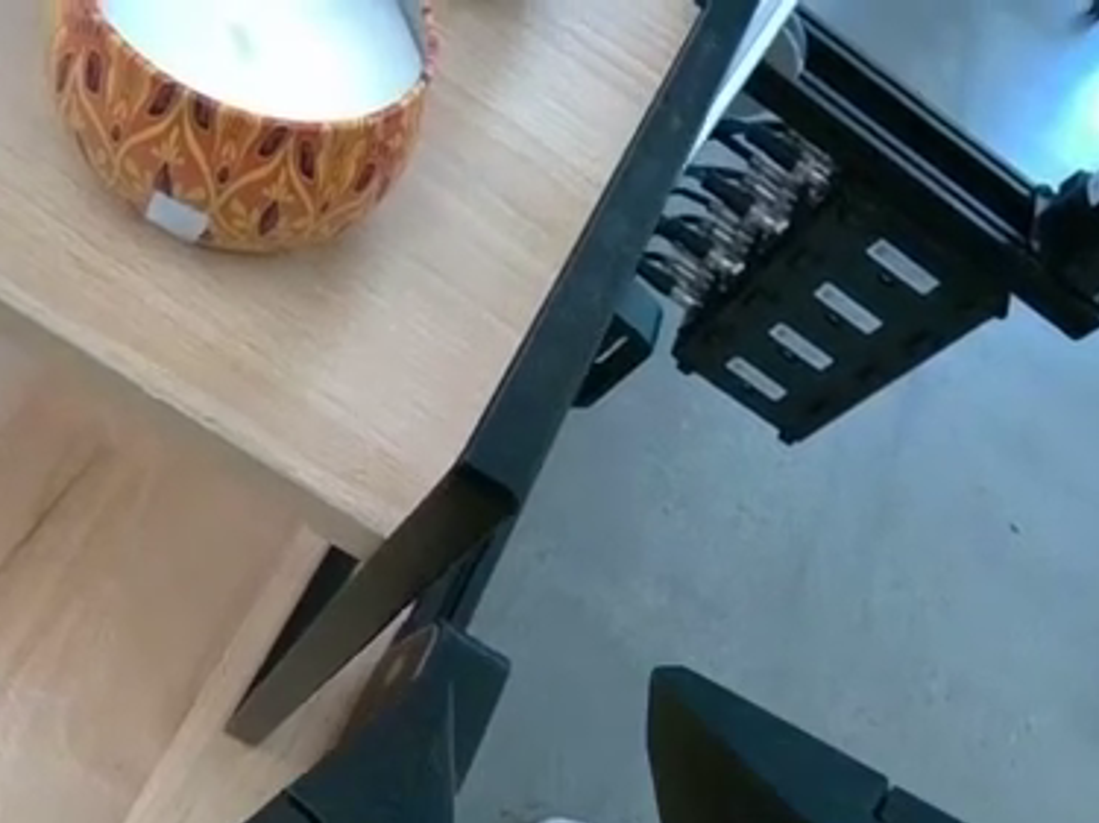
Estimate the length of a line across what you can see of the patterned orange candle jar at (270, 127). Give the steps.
Physical span ≈ 5.5 cm
Edges: (71, 127), (414, 127)
Span in pixels = 414 - 71 = 343 px
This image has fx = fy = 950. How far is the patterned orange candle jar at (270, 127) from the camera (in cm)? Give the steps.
Depth = focal length × physical span / span in pixels = 950 × 5.5 / 343 = 15.2 cm
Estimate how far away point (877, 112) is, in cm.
55.5
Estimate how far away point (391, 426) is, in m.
0.173
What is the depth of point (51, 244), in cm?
16.2
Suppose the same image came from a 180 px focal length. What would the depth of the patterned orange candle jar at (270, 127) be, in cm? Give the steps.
Depth = focal length × physical span / span in pixels = 180 × 5.5 / 343 = 2.9 cm
